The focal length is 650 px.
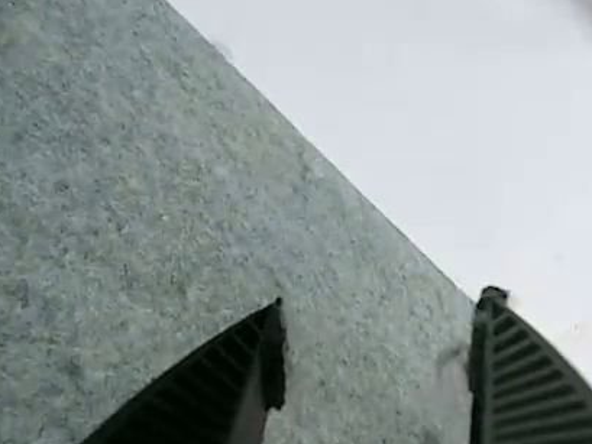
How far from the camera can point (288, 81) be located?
0.457 meters

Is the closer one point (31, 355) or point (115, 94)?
point (31, 355)

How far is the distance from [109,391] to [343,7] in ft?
0.952

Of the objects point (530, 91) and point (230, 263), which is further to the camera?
point (530, 91)

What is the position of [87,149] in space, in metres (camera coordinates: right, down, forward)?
(-0.093, -0.032, 0.295)

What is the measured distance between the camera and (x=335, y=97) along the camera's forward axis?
1.515 feet

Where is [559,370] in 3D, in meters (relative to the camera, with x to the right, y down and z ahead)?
(0.042, 0.024, 0.103)

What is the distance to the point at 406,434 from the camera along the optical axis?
372mm

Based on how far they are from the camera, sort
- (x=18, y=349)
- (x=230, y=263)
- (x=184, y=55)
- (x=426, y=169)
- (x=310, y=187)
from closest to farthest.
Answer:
(x=18, y=349), (x=230, y=263), (x=184, y=55), (x=310, y=187), (x=426, y=169)

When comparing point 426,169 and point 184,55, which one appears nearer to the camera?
point 184,55

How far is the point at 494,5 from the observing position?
0.415m

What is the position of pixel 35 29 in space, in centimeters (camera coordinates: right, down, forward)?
(-12.2, -9.0, 31.1)

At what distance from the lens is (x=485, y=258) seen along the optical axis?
1.778 feet

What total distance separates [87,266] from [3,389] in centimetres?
6.4

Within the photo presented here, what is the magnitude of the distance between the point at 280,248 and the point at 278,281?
26 millimetres

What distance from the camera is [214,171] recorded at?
36.5 centimetres

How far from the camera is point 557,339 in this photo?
59.7 centimetres

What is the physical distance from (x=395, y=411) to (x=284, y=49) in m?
0.245

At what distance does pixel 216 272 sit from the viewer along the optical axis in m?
0.317

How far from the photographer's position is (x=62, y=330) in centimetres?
23.4

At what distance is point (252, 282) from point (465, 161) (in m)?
0.226

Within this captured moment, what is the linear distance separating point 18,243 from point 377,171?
30.7cm

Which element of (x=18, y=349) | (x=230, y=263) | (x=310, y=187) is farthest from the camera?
(x=310, y=187)
